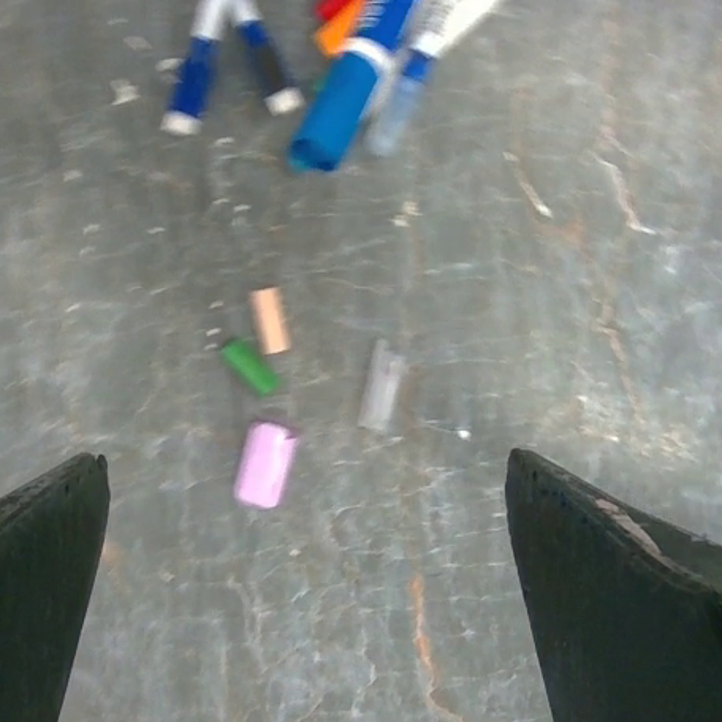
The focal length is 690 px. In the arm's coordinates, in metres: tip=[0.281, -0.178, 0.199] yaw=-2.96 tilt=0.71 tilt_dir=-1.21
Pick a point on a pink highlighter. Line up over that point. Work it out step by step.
Pink highlighter: at (271, 442)
Where the gripper would land: (366, 348)
Gap right in the picture ≈ -0.044 m
Gap up in the picture ≈ -0.044 m
Picture right, in the arm's axes = (cos(yaw), sin(yaw)) = (cos(-2.96), sin(-2.96)) = (-0.984, -0.181)
Picture up, in the arm's axes = (-sin(yaw), cos(yaw)) = (0.181, -0.984)
Move = gap right · picture right + gap up · picture up = -0.044 · (-0.984, -0.181) + (-0.044) · (0.181, -0.984) = (0.035, 0.051) m
Goal = tip + move = (0.281, -0.178) + (0.035, 0.051) = (0.316, -0.127) m
Distance to move = √(0.035² + 0.051²) = 0.062 m
Lined up before moving (within 0.02 m)? 0.062 ≥ 0.02, so no
